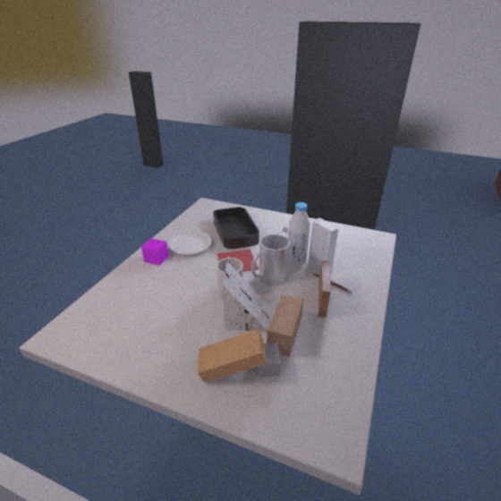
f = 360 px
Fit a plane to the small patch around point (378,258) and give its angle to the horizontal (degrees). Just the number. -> 0
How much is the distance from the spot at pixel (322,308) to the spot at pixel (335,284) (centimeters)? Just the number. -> 13.3
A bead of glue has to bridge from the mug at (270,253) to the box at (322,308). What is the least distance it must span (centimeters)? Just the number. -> 8.6
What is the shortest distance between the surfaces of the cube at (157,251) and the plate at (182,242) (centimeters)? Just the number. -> 1.1
